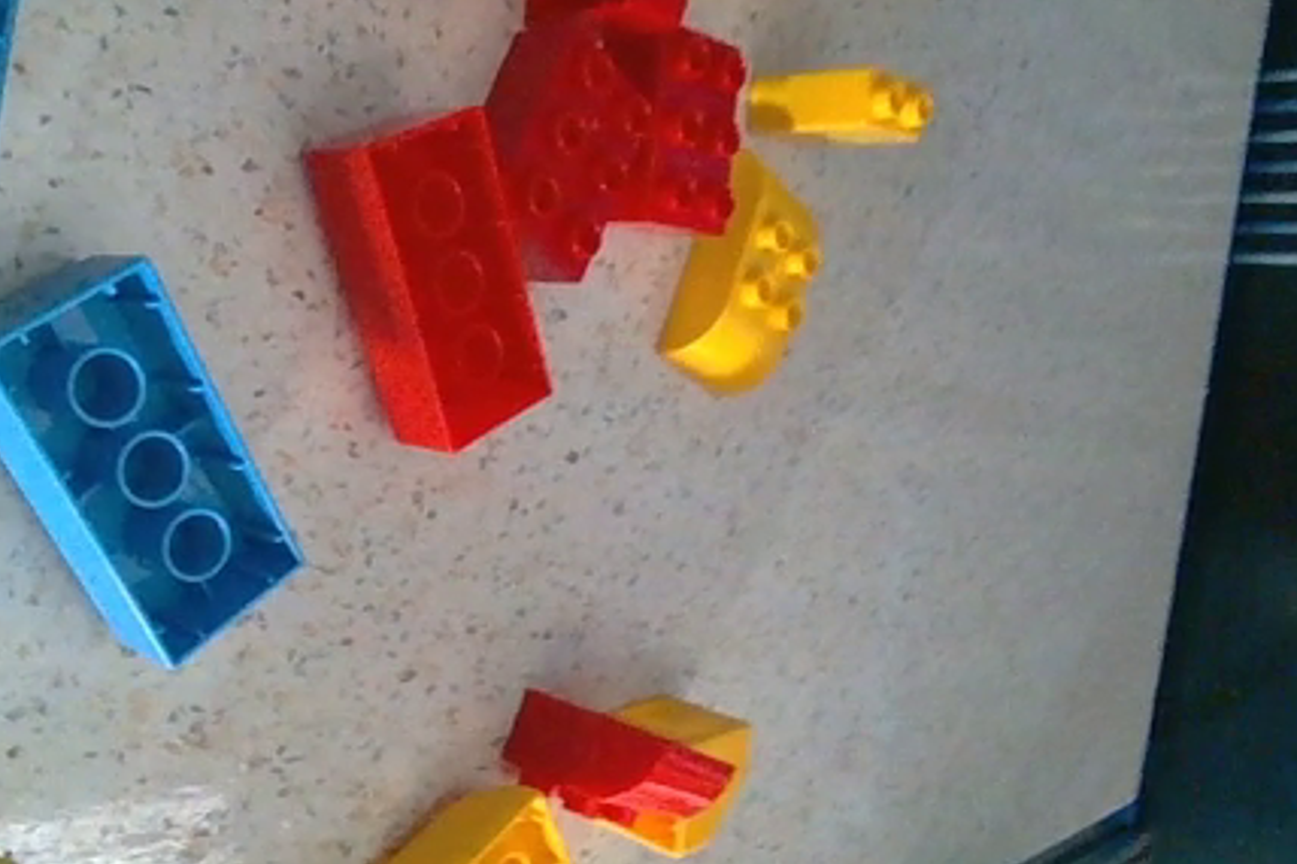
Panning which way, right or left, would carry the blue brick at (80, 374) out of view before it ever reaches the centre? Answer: right
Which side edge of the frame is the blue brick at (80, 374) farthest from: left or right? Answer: right
